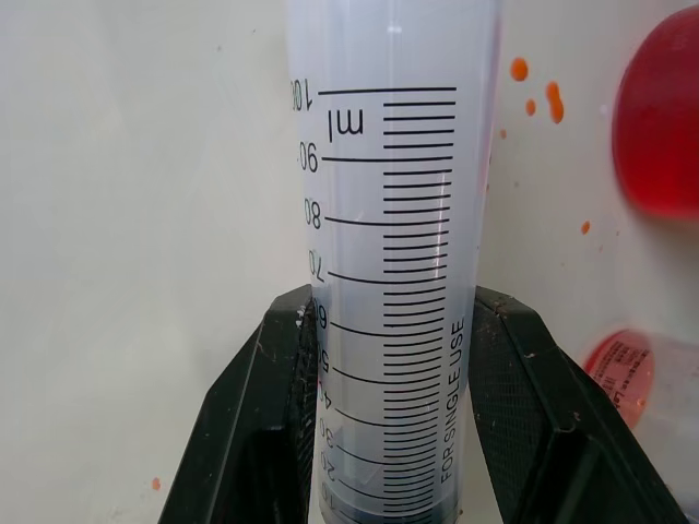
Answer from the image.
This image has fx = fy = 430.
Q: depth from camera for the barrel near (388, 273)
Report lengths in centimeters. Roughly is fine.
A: 8cm
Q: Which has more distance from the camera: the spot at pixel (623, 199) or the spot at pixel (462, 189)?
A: the spot at pixel (623, 199)
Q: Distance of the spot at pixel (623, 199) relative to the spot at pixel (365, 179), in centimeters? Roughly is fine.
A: 17cm
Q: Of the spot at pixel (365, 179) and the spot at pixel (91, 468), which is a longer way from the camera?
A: the spot at pixel (91, 468)
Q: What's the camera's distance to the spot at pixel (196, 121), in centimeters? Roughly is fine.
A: 10cm
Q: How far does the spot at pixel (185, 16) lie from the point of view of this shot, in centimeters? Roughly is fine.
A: 10cm
